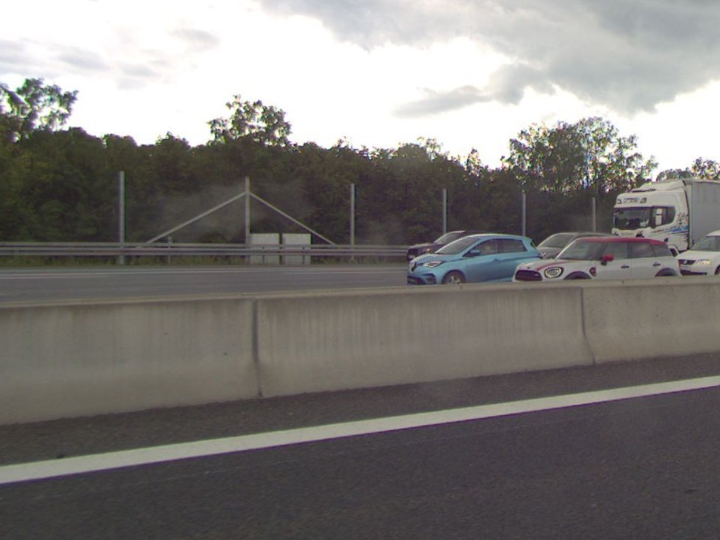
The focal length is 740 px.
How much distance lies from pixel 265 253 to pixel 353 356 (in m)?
31.0

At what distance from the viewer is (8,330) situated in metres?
5.77

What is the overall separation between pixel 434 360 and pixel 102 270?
20954 mm

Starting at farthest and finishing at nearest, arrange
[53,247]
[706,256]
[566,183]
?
1. [566,183]
2. [53,247]
3. [706,256]

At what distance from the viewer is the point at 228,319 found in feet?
20.8

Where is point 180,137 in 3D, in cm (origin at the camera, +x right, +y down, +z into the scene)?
(-1554, -1136, 6787)

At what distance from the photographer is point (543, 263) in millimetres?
16157

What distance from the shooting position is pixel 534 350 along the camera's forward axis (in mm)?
7368

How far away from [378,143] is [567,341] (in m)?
65.7

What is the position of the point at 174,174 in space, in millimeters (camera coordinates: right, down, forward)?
(-15902, -8048, 67190)

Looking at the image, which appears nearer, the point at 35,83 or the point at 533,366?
the point at 533,366

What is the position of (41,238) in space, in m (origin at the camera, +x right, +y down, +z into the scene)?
(-12.60, -1.27, 31.91)

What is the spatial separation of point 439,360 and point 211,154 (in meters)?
66.4

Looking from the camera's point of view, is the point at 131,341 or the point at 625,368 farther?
the point at 625,368

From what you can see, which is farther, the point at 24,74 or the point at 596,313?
the point at 24,74

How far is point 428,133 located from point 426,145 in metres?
2.98

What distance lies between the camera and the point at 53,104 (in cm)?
6913

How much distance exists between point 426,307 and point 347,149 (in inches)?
2689

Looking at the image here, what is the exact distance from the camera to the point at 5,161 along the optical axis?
61.9 m

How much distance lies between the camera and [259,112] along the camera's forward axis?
233ft

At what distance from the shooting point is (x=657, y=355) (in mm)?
7508

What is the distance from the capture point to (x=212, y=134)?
69654mm

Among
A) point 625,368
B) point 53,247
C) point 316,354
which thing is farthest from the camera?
point 53,247
